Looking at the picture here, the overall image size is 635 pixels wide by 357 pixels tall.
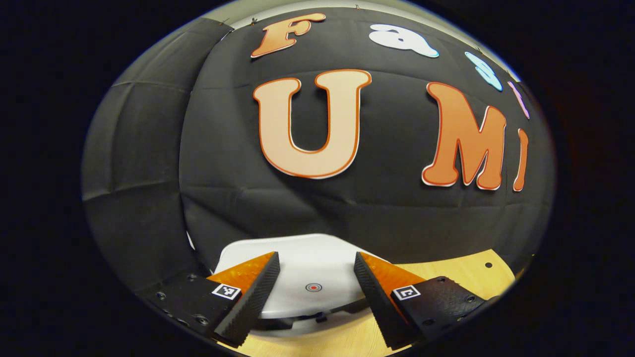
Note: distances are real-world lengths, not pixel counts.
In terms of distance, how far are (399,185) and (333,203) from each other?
183 mm

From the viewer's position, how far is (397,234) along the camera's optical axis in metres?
0.42

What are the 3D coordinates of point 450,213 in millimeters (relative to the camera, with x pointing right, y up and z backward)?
(400, -111, -341)

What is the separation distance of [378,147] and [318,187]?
0.19m

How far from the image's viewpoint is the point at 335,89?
309mm

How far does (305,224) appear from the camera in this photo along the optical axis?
46.6 centimetres

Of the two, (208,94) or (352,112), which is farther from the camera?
(208,94)

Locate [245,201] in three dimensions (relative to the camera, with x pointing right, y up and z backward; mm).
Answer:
(-227, -75, -464)

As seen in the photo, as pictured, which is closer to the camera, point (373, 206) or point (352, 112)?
point (352, 112)

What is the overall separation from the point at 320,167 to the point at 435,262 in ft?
1.99

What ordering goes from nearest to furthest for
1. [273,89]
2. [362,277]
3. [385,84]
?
1. [362,277]
2. [385,84]
3. [273,89]

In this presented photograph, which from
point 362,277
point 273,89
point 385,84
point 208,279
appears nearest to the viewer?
point 208,279

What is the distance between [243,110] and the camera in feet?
1.33

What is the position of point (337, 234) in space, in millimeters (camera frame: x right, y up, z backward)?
(62, -188, -458)

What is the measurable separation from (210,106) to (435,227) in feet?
2.90

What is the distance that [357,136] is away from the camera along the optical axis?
1.089ft

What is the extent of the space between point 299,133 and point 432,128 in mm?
328

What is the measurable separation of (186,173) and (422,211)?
788mm

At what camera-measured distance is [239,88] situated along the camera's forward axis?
0.39m

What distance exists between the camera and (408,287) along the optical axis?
0.211 feet

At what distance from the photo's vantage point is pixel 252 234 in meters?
0.51

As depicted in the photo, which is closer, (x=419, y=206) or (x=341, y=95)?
(x=341, y=95)

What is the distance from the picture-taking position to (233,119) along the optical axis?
16.43 inches
